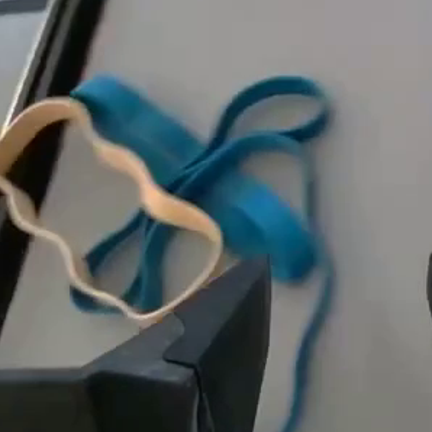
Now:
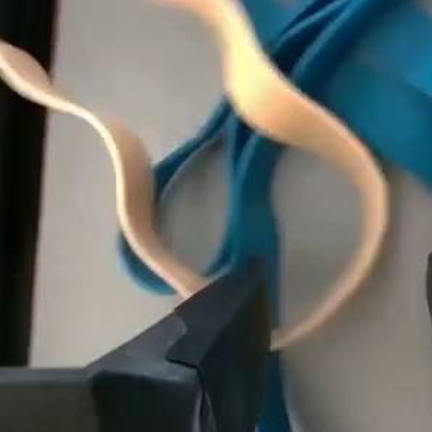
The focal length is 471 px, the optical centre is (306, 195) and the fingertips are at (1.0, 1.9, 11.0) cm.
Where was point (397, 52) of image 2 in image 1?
[227, 189]
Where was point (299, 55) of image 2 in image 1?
[178, 191]
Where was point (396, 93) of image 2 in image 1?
[225, 207]
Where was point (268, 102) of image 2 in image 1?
[166, 205]
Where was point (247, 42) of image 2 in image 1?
[150, 184]
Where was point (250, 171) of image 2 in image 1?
[151, 242]
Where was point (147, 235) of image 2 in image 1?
[89, 283]
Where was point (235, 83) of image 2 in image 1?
[146, 199]
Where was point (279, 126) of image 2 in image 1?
[171, 217]
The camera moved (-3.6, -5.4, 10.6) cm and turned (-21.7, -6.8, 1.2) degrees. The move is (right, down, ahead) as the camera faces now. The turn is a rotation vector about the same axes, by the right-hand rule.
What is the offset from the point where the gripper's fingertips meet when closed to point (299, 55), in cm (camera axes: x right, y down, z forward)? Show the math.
Same point in image 1: (178, 191)
Lens distortion: small
With the camera's turn undone = (178, 191) rotated by (21.7, 6.8, -1.2) degrees = (228, 8)
Parallax in x = 228 - 299 = -71 px
Pixels from centre = 228 - 306 = -78 px
Depth = (focal length * move right - pixels from centre * move ahead) / parallax = (471 * (-3.6) - (-78) * 10.6) / (-71) = (-1695.6 - (-826.8)) / (-71) = -868.8 / (-71) = 12.2 cm
Right of the camera = (x - centre x) * depth / focal length = (299 - 306) * 12.2 / 471 = -0.2 cm
Down from the camera = (y - centre y) * depth / focal length = (55 - 195) * 12.2 / 471 = -3.6 cm
From the fingertips = (right, down, depth) - fingertips = (-0.2, -3.6, 12.2) - (1.0, 1.9, 11.0) = (-1.2, -5.5, 1.2) cm
Between the fingers? no
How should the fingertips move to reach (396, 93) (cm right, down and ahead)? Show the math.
Same point in image 1: (225, 207)
Lens distortion: small
With the camera's turn undone = (225, 207) rotated by (21.7, 6.8, -1.2) degrees = (277, 24)
Parallax in x = 277 - 396 = -119 px
Pixels from centre = 277 - 306 = -29 px
Depth = (focal length * move right - pixels from centre * move ahead) / parallax = (471 * (-3.6) - (-29) * 10.6) / (-119) = (-1695.6 - (-307.4)) / (-119) = -1388.2 / (-119) = 11.7 cm
Right of the camera = (x - centre x) * depth / focal length = (396 - 306) * 11.7 / 471 = 2.2 cm
Down from the camera = (y - centre y) * depth / focal length = (93 - 195) * 11.7 / 471 = -2.5 cm
From the fingertips = (right, down, depth) - fingertips = (2.2, -2.5, 11.7) - (1.0, 1.9, 11.0) = (1.2, -4.4, 0.7) cm
Between the fingers? no
